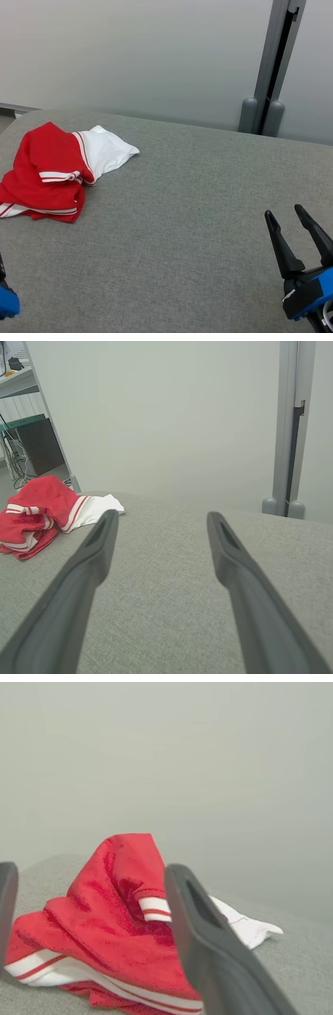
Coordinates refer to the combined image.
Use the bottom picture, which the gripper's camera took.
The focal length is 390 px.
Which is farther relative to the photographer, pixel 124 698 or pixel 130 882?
pixel 124 698

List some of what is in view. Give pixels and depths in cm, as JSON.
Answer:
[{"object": "garment", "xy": [103, 938], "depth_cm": 28.0}]

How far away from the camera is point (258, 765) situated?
753 millimetres

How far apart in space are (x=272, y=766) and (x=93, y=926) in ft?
1.84

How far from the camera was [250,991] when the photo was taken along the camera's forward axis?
71mm

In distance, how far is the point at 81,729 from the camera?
2.679 ft

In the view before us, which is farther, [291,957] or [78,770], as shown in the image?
[78,770]

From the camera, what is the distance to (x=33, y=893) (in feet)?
1.40

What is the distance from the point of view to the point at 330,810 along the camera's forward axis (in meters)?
0.75

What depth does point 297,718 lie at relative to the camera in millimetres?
710

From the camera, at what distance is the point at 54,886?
447mm

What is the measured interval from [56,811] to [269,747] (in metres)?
0.48

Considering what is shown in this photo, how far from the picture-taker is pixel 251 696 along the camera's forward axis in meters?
0.71

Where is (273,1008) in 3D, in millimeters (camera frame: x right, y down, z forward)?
(18, 27, 68)

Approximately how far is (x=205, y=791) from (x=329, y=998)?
501 millimetres

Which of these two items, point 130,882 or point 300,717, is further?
point 300,717

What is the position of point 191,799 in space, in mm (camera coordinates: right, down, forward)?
(47, -98, 806)

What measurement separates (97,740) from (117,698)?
9.5 cm
